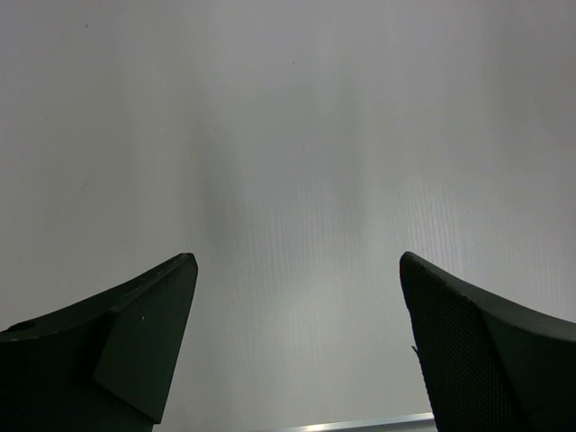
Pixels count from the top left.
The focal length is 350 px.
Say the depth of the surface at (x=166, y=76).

32.9 centimeters.

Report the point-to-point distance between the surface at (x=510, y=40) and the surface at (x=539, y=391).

37.0 centimeters.

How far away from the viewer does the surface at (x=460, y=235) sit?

33.6 centimeters.

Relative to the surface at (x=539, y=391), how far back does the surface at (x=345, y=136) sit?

26.9 centimeters.

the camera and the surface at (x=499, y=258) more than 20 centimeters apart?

Yes.

